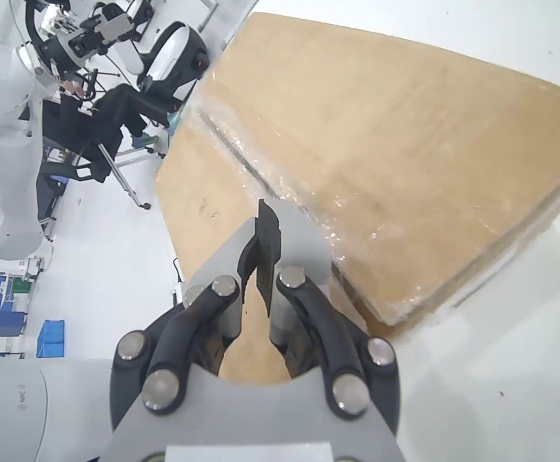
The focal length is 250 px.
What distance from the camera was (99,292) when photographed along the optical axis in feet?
7.12

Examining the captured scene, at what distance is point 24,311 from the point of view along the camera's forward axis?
11.890ft

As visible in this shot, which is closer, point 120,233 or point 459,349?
point 459,349

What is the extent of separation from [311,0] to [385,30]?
0.21 m

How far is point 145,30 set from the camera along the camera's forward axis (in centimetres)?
322.8

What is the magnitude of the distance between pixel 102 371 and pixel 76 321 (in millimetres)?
2609

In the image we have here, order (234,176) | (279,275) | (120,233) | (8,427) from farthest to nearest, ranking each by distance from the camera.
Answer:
(120,233) > (8,427) > (234,176) > (279,275)

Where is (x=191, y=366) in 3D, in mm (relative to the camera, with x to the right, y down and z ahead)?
(-23, 35, 63)

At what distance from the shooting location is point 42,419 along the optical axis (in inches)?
13.03

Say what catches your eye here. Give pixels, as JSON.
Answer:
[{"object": "big brown box", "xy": [408, 124]}, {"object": "shiny clear tape", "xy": [234, 143]}]

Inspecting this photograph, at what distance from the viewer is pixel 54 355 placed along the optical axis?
228.3cm

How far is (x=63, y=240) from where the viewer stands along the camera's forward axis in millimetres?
3305

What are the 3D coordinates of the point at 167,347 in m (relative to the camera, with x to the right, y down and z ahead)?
(-0.030, 0.031, 0.064)

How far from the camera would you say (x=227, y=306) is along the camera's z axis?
8.0 cm

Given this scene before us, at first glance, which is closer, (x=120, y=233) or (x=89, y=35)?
(x=89, y=35)

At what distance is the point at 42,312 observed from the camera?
3.18 m

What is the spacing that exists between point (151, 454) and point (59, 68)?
0.52m

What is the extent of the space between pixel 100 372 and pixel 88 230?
9.768 ft
